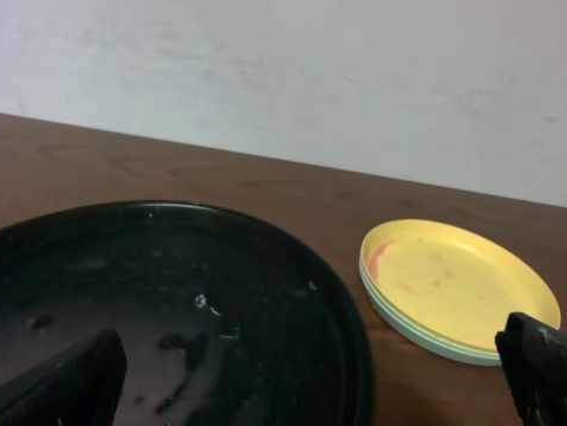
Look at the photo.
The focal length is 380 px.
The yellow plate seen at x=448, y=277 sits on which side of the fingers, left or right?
right
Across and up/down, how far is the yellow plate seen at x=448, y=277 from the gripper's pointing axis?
right by 5.8 in and down by 6.0 in
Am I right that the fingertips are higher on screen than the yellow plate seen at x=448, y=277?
no
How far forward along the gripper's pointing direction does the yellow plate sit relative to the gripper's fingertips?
10.1 in
